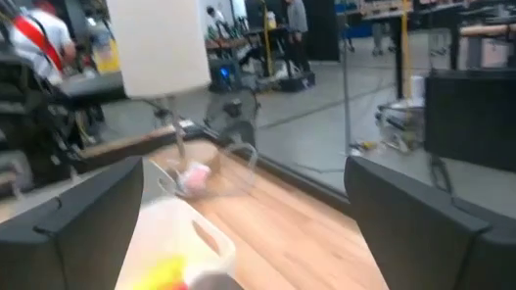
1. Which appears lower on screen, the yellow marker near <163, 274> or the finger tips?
the yellow marker near <163, 274>
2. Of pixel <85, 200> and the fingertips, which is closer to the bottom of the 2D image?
pixel <85, 200>
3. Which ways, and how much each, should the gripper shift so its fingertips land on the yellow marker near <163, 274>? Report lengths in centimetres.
7.0 centimeters to the left, 23.2 centimeters down, 17.1 centimeters forward
